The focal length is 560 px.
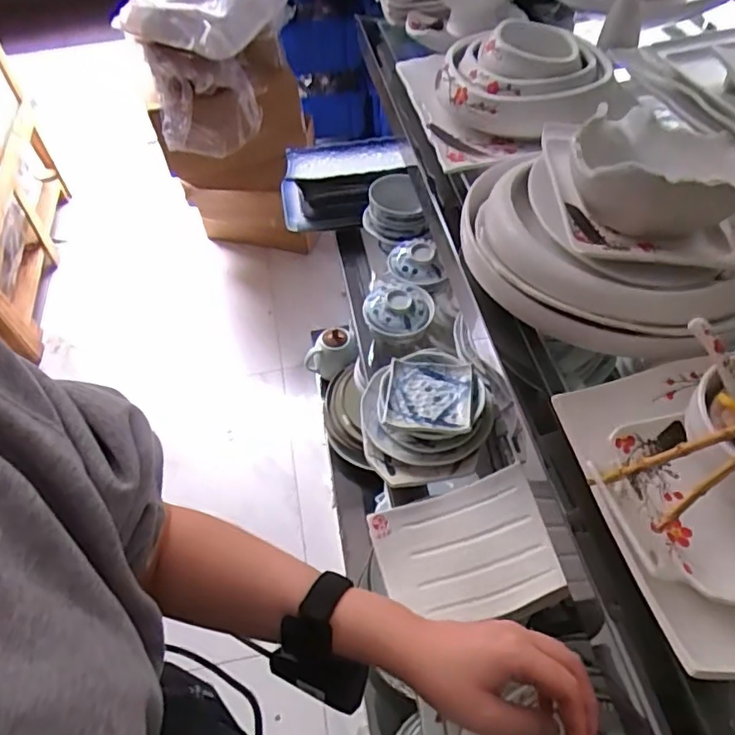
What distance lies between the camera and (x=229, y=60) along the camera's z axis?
166.5 centimetres

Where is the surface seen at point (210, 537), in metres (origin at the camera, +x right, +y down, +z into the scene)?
(-0.115, 0.125, 0.413)

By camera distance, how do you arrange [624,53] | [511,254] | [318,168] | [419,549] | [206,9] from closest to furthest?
[511,254]
[419,549]
[624,53]
[318,168]
[206,9]

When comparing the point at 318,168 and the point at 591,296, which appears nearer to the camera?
the point at 591,296

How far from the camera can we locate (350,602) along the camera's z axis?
387mm

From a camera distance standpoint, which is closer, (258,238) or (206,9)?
(206,9)

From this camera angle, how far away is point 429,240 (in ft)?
3.523

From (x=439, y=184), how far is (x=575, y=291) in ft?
1.048

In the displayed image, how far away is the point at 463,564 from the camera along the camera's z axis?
634 millimetres

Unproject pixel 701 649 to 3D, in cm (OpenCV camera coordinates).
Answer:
(20.9, 17.7, 35.3)

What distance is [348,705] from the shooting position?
40.1cm

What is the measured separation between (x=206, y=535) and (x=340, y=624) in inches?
4.60

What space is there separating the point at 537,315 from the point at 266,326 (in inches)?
63.73

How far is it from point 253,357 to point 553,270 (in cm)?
163.6

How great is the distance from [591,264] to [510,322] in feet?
0.337

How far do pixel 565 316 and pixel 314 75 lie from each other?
2.269 meters

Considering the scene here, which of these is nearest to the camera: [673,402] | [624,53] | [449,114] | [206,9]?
[673,402]

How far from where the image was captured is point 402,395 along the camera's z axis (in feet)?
2.815

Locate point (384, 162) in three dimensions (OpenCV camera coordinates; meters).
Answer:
(0.037, -0.441, 1.213)

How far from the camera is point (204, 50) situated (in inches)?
63.85

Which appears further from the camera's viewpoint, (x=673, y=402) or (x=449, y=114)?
(x=449, y=114)

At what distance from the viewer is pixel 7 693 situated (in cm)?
20.1

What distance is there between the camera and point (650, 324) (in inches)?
19.19
